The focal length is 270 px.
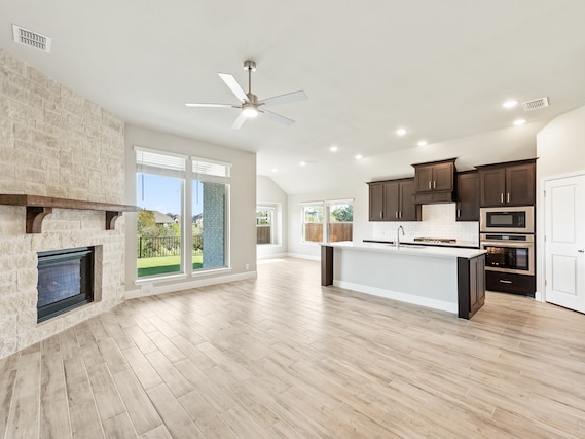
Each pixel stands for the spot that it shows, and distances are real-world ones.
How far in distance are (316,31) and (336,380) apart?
3090 millimetres

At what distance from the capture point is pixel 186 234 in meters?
5.39

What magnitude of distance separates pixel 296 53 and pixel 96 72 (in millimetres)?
2348

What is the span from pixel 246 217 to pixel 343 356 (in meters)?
4.31

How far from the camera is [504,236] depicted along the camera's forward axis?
5273 mm

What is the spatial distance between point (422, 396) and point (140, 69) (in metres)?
4.23

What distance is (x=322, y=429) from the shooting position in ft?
5.87

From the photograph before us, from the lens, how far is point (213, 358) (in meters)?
2.71

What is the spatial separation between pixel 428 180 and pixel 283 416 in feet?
19.7

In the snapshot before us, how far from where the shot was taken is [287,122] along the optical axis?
3342 mm

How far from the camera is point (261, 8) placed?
214 centimetres

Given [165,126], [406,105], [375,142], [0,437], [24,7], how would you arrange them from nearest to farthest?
[0,437], [24,7], [406,105], [165,126], [375,142]

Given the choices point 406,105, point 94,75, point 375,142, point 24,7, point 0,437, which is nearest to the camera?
point 0,437

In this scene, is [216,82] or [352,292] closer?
[216,82]

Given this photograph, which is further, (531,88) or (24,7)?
(531,88)

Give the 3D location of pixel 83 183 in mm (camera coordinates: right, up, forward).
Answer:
(-2956, 509, 3768)

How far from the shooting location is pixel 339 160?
7.63m

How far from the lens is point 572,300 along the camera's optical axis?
4192mm

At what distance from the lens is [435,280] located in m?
4.23

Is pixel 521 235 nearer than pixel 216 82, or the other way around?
pixel 216 82

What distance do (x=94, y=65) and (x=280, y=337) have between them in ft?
12.3

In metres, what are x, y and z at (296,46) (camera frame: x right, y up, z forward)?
(0.04, 1.68, 2.60)

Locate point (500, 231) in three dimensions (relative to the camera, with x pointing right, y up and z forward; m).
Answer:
(4.12, -0.25, 5.34)
